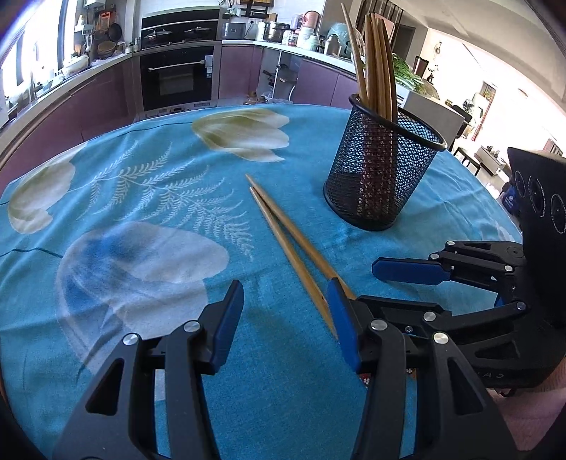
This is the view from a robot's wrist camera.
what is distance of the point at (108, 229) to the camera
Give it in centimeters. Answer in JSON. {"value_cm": 13.6}
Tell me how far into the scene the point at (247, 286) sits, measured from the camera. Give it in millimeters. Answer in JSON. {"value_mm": 135}
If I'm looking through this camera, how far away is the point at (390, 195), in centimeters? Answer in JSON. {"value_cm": 16.3}
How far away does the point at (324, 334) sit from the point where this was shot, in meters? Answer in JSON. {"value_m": 0.122}
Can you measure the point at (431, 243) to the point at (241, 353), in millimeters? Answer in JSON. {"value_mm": 203}
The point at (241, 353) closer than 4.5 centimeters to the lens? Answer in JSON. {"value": false}
